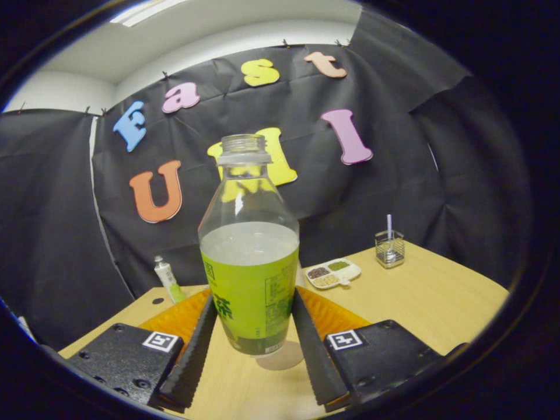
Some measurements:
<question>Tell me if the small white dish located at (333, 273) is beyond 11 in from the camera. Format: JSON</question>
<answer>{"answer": true}</answer>
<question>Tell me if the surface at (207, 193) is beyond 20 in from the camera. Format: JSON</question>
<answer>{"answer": true}</answer>
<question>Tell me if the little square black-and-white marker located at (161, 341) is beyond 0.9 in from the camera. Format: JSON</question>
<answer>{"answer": true}</answer>
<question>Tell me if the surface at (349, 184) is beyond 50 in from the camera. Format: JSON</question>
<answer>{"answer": false}</answer>
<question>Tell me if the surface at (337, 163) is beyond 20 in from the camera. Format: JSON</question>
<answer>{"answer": true}</answer>
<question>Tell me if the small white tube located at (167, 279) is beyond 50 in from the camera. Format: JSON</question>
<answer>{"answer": false}</answer>
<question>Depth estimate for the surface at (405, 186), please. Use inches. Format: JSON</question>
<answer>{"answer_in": 28.6}</answer>
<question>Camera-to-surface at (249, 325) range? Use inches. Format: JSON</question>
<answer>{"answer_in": 3.9}</answer>
